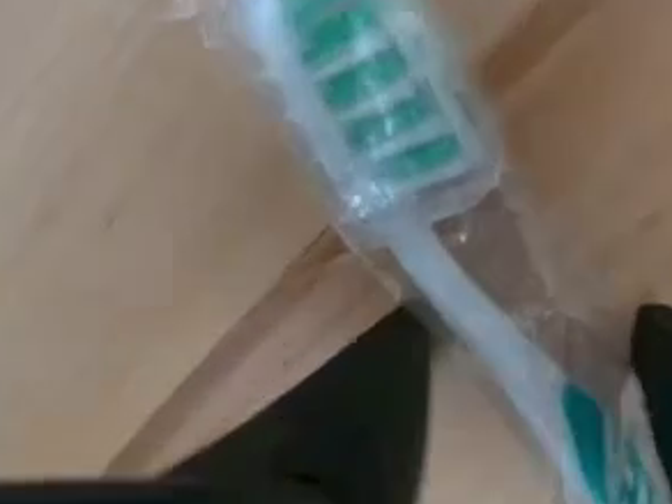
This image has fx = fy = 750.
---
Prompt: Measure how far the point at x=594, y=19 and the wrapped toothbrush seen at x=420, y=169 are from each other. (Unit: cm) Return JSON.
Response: {"answer_cm": 2.9}

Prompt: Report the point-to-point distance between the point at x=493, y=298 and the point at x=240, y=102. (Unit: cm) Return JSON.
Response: {"answer_cm": 4.3}

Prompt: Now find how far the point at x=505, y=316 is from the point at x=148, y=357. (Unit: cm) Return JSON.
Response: {"answer_cm": 5.4}

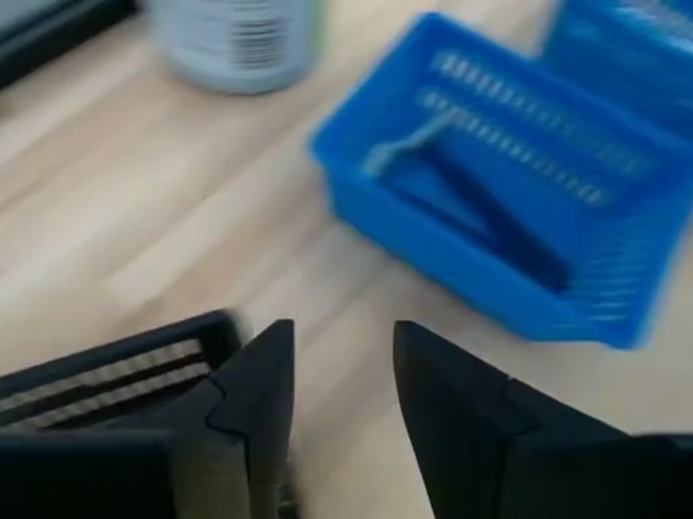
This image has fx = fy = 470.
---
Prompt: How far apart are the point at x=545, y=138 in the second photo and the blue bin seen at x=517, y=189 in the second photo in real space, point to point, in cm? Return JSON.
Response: {"answer_cm": 3.1}

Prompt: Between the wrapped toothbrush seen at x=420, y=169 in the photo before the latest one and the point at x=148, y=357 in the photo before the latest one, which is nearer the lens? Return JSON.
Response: {"answer": "wrapped toothbrush seen at x=420, y=169 in the photo before the latest one"}

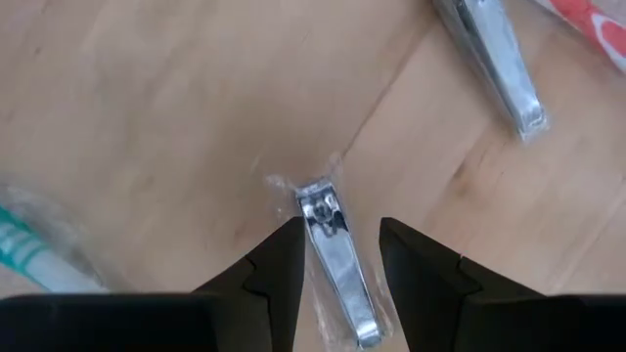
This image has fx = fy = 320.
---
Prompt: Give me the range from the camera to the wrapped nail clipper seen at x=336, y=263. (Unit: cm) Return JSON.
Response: {"answer_cm": 12.4}

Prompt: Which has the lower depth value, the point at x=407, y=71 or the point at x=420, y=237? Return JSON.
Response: {"answer": "point at x=420, y=237"}

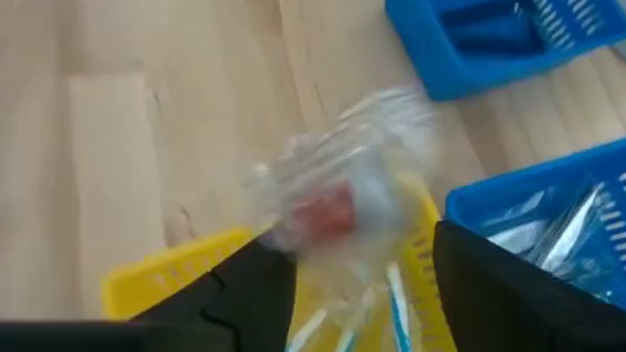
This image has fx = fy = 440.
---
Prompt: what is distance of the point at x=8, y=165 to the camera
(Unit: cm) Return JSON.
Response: {"answer_cm": 23.9}

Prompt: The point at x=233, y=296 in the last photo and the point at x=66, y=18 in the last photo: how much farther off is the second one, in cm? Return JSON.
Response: {"answer_cm": 20.5}

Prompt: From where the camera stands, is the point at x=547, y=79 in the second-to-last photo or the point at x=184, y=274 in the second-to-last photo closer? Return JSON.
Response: {"answer": "point at x=184, y=274 in the second-to-last photo"}

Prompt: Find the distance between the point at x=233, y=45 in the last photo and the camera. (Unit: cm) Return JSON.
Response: {"answer_cm": 28.8}

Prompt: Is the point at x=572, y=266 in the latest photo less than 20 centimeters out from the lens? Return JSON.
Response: {"answer": false}

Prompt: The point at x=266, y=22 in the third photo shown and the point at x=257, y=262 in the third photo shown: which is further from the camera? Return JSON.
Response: {"answer": "point at x=266, y=22 in the third photo shown"}

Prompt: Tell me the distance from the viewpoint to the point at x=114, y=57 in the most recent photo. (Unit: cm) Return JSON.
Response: {"answer_cm": 27.0}

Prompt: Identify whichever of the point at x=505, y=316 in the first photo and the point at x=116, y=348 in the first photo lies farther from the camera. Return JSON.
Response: {"answer": "point at x=116, y=348 in the first photo"}

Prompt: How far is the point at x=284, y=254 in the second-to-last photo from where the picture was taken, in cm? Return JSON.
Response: {"answer_cm": 7.7}

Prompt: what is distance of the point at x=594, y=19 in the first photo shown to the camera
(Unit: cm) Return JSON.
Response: {"answer_cm": 8.9}

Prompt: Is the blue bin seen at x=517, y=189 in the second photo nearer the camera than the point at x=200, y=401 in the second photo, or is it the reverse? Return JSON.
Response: {"answer": "point at x=200, y=401 in the second photo"}

